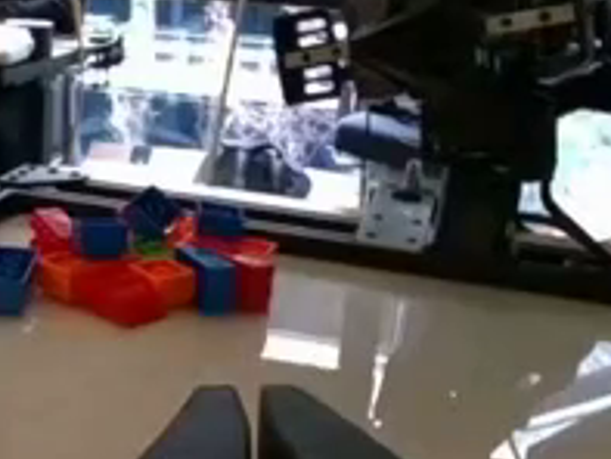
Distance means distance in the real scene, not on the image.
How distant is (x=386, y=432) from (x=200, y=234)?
245 millimetres

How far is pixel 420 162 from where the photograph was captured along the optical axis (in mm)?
791

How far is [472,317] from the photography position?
0.694 m

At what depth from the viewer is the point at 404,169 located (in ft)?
2.680

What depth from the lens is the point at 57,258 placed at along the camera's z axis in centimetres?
64.4

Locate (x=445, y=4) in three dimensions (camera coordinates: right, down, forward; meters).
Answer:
(0.074, -0.125, 0.585)

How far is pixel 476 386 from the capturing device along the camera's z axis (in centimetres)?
59.0

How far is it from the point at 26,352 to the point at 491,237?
14.27 inches

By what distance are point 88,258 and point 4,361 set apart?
0.394 ft

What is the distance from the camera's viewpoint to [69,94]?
2405mm

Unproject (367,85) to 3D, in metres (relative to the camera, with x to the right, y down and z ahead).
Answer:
(0.032, -0.082, 0.592)

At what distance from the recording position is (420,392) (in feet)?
1.874

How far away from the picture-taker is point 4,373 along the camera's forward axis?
52.3 centimetres

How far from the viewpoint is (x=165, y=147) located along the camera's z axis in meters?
3.312

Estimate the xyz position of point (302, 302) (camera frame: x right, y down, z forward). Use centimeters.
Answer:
(-0.5, 4.9, 68.2)
